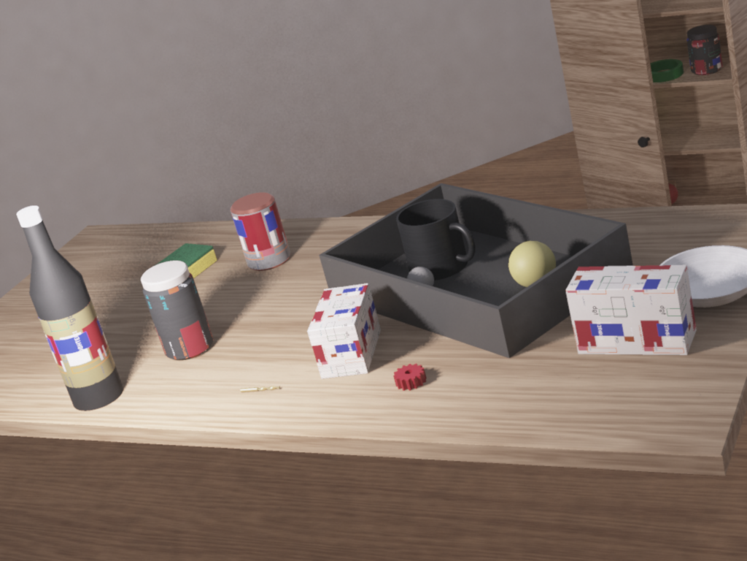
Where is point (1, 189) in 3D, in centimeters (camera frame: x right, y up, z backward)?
(-113.9, 27.8, -420.1)

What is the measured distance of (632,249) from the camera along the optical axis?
2.005 meters

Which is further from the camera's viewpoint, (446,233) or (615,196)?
(615,196)

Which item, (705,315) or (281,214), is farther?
(281,214)

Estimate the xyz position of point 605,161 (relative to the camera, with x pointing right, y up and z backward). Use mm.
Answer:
(600, 307, -3559)

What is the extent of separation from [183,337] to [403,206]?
40.8 centimetres

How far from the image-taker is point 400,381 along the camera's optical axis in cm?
180.7

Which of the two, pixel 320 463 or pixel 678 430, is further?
pixel 320 463

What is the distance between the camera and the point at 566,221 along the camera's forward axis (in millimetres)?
2000

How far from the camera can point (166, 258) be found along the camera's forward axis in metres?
2.307

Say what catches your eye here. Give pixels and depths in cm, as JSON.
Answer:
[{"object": "box", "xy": [344, 331], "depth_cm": 184.0}, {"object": "mug", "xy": [435, 237], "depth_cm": 202.8}]

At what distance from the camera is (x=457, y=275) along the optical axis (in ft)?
6.745

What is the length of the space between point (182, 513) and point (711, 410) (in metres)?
1.917

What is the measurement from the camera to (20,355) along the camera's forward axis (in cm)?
217.5

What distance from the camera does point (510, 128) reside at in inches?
185.96

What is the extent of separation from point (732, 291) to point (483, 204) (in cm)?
45.2

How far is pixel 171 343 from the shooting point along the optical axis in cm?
201.2

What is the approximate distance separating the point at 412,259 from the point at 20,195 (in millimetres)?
2462
